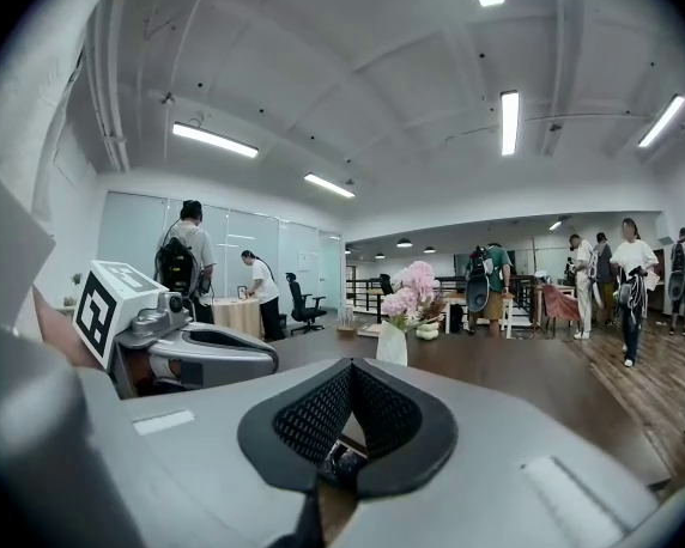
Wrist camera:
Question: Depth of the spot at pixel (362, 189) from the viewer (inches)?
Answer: 189.9 inches

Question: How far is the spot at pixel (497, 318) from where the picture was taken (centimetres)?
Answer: 181.7 centimetres

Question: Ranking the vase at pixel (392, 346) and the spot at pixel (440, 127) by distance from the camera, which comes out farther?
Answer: The spot at pixel (440, 127)

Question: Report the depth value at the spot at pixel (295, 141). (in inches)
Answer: 114.2 inches

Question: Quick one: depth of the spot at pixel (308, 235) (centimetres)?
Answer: 447.4 centimetres

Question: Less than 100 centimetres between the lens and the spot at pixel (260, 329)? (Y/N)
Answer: N

